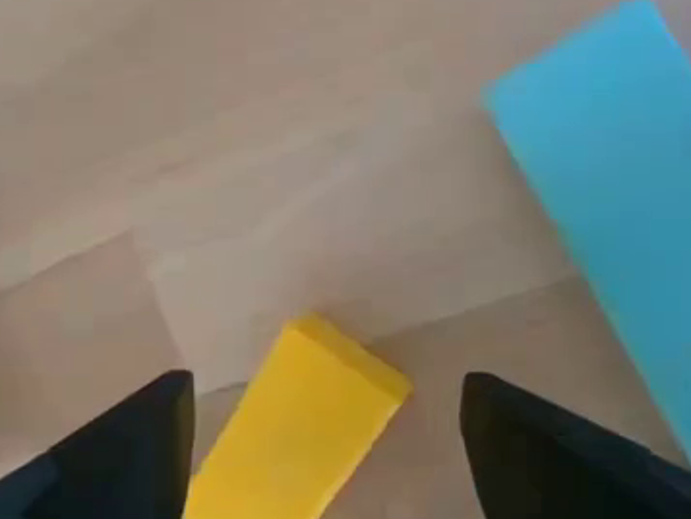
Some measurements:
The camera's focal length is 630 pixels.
1. The yellow block located at (293, 448) sideways from the fingers: how far (inches)?
0.3 inches to the left.
2. Find the distance between the teal block located at (672, 258) and the camera. Report lengths in inches.
4.2 inches.
3. I'm trying to aim at the teal block located at (672, 258) — tell me the sideways and up/down shift. Report lengths in inches.
2.2 inches to the right, then 0.9 inches up.
4. Report the depth value at the yellow block located at (293, 448). Report lengths in inches.
5.3 inches.
5. How far should the fingers shift up or down, in the wrist frame, to be in line with the yellow block located at (293, 448) (inches)?
1.0 inches down.
